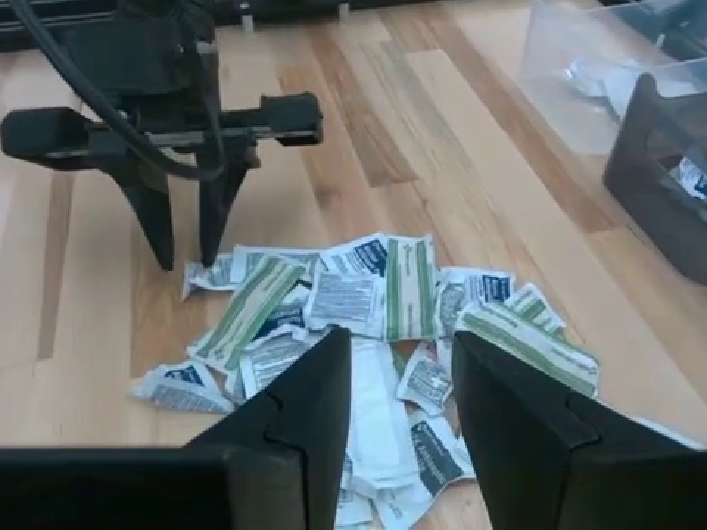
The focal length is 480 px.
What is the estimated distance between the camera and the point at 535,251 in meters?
0.329

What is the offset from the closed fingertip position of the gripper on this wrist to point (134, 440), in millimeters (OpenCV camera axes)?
(-124, 71, 136)

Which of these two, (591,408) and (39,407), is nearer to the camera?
(591,408)

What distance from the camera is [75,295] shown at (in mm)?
300

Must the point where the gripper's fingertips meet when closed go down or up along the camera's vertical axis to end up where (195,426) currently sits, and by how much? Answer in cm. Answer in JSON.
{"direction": "down", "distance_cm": 6.5}

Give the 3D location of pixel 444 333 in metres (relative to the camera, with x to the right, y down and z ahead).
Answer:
(0.052, 0.039, 0.274)

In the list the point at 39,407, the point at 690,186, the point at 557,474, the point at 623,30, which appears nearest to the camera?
the point at 557,474

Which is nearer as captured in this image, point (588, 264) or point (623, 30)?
point (588, 264)

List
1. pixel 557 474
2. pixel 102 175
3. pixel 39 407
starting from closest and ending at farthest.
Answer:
pixel 557 474, pixel 39 407, pixel 102 175

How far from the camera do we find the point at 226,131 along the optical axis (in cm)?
28.3

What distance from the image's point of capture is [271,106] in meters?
0.280

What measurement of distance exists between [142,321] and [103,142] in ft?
0.355

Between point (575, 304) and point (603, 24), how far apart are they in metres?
0.402

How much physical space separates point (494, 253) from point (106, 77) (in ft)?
0.823

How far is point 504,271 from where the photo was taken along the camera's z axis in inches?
12.43

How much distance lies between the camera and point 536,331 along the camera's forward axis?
0.908 ft

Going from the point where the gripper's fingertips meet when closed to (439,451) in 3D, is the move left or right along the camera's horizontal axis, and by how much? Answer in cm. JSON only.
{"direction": "right", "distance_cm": 3.2}

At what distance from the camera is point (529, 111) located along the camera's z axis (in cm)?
43.2

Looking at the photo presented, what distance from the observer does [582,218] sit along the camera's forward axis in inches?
13.76

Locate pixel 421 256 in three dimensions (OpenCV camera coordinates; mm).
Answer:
(45, -5, 316)

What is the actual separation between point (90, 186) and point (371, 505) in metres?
0.305

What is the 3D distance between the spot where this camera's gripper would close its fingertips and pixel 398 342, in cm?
17.2

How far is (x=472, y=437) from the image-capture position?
0.091 meters

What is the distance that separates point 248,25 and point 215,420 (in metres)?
0.426

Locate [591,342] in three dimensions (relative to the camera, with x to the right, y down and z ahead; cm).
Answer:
(14.3, 4.7, 28.5)

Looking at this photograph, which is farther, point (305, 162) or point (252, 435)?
point (305, 162)

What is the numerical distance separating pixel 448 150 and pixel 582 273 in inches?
5.76
